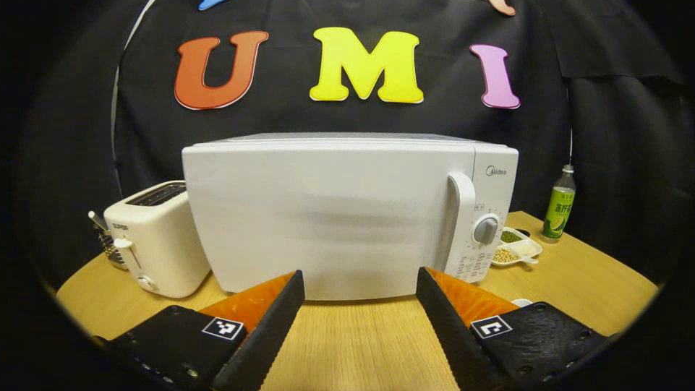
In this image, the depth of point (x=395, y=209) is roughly 23cm.
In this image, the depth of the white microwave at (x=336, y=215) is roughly 23cm.
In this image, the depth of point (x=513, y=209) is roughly 70cm.
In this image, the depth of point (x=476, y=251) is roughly 27cm.
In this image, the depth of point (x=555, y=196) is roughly 35cm.
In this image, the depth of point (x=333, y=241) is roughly 25cm.
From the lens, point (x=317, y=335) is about 24cm away.
